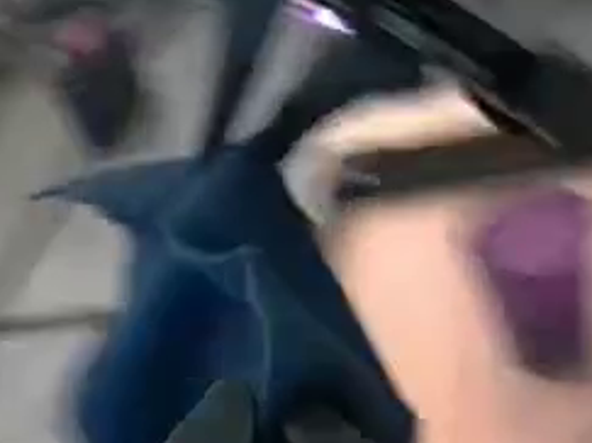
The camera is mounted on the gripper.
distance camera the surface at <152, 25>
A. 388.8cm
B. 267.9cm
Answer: A.
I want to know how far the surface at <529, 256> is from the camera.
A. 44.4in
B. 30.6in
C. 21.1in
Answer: C.
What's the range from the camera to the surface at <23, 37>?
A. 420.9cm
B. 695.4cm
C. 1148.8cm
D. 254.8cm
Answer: A.
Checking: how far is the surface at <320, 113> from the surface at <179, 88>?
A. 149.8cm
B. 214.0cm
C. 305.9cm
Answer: C.
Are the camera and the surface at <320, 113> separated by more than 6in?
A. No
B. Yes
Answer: B.
